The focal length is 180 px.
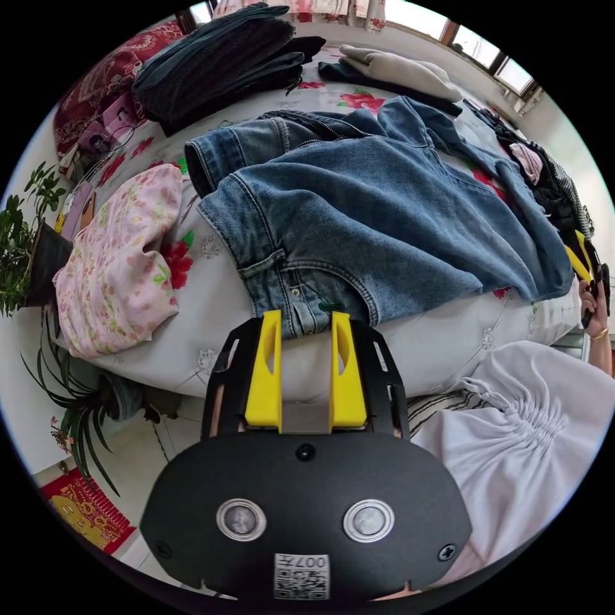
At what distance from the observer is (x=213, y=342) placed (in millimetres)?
181

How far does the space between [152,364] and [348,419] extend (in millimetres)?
261

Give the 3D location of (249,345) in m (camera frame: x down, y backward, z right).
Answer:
(0.017, -0.092, -0.032)

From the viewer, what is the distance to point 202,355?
18.1 centimetres

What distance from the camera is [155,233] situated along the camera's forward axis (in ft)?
0.484

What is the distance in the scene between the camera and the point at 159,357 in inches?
7.14

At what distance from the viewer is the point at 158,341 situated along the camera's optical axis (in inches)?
7.08

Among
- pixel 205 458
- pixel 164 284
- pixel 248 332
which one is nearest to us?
pixel 205 458

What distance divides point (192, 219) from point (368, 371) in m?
0.269

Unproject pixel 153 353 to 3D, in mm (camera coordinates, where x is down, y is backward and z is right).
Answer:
(55, -181, -208)

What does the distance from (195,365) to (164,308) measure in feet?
0.247

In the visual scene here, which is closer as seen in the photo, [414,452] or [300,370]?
[414,452]

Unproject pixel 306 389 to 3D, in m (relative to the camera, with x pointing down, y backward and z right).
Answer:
(0.075, -0.169, -0.004)

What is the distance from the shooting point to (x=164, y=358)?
0.181 m

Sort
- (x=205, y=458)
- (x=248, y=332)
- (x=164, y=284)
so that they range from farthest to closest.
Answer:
(x=164, y=284) > (x=248, y=332) > (x=205, y=458)

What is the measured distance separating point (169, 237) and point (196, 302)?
0.382 ft

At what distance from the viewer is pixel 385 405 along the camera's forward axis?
0.066 m

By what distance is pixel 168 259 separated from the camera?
0.636ft

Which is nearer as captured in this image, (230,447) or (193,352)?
(230,447)

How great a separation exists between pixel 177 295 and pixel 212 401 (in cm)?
18.3

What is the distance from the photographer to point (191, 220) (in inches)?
7.70

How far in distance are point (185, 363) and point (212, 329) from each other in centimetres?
6.0

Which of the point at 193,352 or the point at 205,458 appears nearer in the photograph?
the point at 205,458
